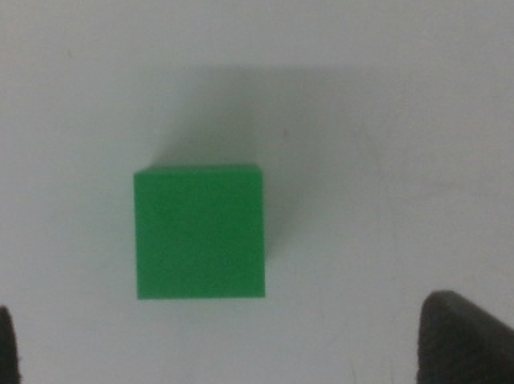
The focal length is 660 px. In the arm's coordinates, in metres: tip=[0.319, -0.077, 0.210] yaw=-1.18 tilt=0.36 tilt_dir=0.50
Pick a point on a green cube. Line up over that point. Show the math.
Green cube: pixel (201, 230)
Going straight down, the gripper lands at: (233, 253)
Error right in the picture ≈ -0.011 m
Error up in the picture ≈ 0.009 m
Picture right, in the arm's axes = (cos(yaw), sin(yaw)) = (cos(-1.18), sin(-1.18)) = (0.381, -0.925)
Picture up, in the arm's axes = (-sin(yaw), cos(yaw)) = (0.925, 0.381)
Move = error right · picture right + error up · picture up = -0.011 · (0.381, -0.925) + 0.009 · (0.925, 0.381) = (0.004, 0.014) m
New position = tip + move = (0.319, -0.077) + (0.004, 0.014) = (0.323, -0.063) m
Distance to move = √(0.004² + 0.014²) = 0.015 m
Lined up to begin with (within 0.02 m)? 0.015 < 0.02, so yes
